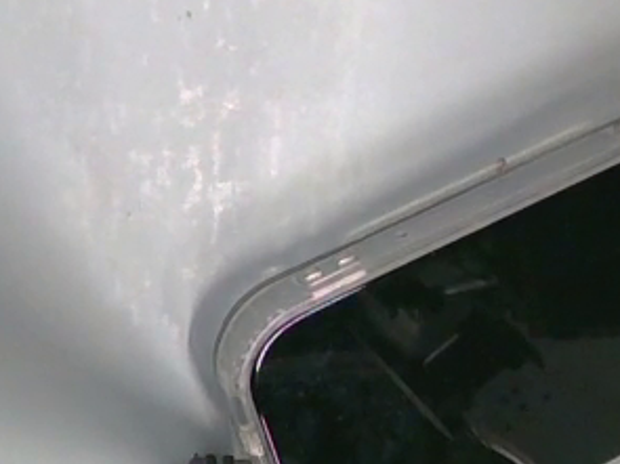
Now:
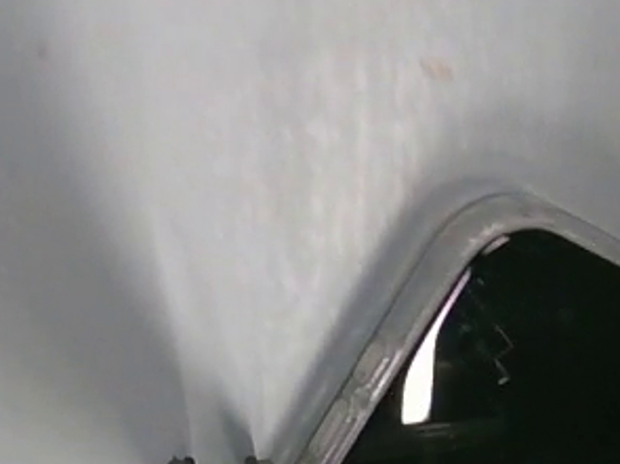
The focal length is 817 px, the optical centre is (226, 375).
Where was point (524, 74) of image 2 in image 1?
out of view
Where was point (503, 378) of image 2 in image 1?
moved
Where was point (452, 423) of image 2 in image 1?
moved
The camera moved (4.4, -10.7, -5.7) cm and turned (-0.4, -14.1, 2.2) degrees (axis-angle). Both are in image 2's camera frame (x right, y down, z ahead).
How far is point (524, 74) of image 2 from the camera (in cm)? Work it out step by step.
Match in image 1: out of view, so can't triangulate
Estimated depth ≈ 12.6 cm
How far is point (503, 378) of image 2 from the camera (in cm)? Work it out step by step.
Match in image 1: it moved, so can't triangulate
Estimated depth ≈ 14.3 cm
